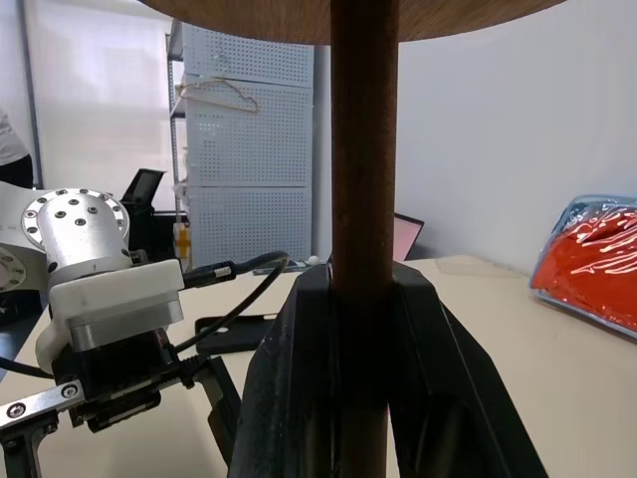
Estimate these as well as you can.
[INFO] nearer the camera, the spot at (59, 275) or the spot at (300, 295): spot at (300, 295)
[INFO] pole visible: yes
